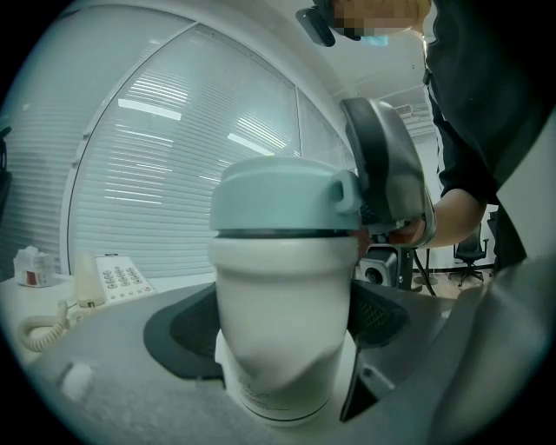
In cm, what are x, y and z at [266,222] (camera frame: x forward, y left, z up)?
(4.5, 0.5, 0.0)

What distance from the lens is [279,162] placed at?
0.149 feet

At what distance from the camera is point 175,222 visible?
1.266 feet

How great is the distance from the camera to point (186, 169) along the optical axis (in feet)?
1.353

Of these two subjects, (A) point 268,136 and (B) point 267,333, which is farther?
(A) point 268,136

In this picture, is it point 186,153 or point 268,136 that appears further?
point 268,136

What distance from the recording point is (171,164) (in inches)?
14.65

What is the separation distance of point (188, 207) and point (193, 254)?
173mm

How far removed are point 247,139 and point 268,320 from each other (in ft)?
2.454

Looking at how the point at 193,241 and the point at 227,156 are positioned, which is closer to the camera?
the point at 193,241

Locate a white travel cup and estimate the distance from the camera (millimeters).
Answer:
(282, 322), 45 millimeters

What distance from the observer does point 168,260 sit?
35.6 cm

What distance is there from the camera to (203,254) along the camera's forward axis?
44.9 cm

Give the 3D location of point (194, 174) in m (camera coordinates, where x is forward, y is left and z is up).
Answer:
(0.434, 0.329, 0.183)

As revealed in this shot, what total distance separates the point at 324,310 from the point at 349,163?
2528 millimetres

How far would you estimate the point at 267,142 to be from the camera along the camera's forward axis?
69.8 centimetres

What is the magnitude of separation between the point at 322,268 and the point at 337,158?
1875 millimetres

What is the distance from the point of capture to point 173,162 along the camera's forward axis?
14.82 inches
